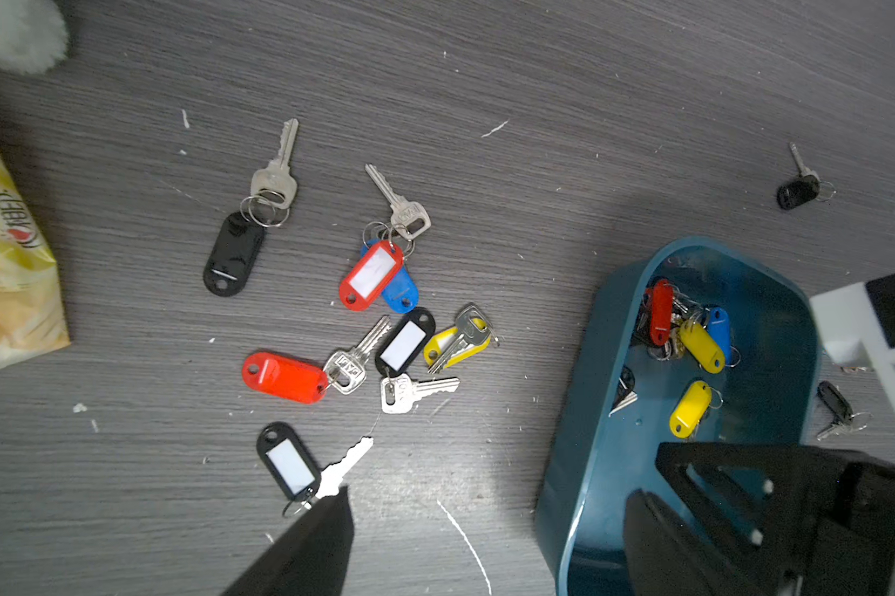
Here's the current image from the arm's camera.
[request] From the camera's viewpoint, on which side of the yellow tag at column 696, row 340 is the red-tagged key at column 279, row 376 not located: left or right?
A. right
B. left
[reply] A
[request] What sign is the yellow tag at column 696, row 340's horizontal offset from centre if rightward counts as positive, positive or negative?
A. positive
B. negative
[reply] A
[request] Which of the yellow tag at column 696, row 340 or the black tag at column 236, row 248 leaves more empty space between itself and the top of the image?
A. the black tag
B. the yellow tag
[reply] B
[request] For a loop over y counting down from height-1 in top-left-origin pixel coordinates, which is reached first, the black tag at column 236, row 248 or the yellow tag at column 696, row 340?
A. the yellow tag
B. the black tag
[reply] A
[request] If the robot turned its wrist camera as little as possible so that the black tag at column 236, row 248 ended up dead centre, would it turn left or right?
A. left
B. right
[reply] A
